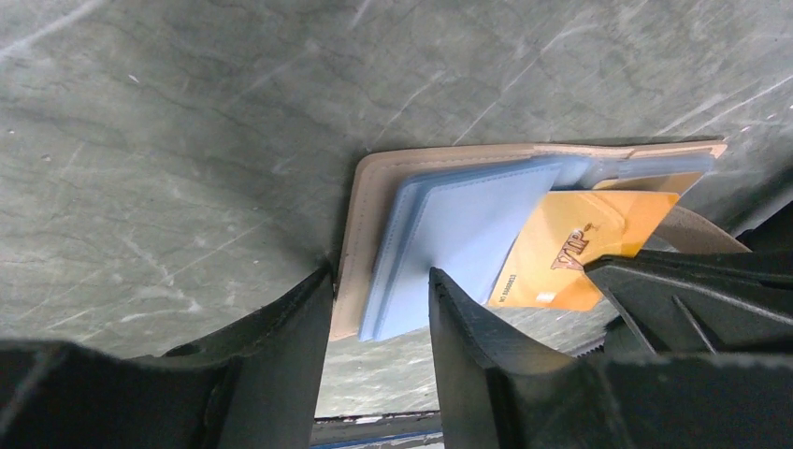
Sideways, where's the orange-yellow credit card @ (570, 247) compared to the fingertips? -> 0.081 m right.
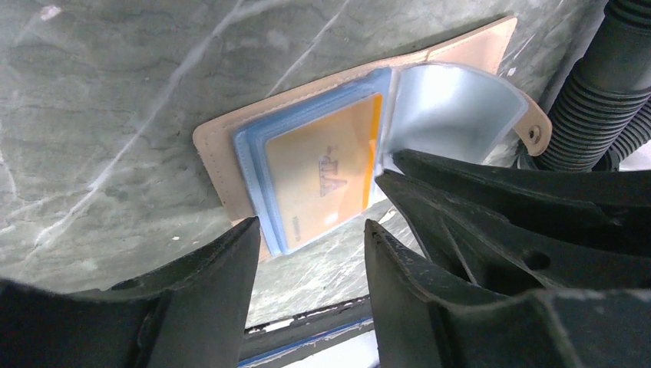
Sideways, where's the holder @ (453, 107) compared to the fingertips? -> 0.072 m right.
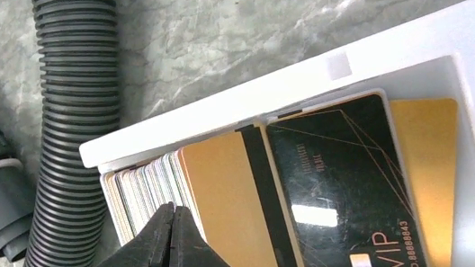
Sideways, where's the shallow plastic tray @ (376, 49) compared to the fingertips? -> 0.054 m right.
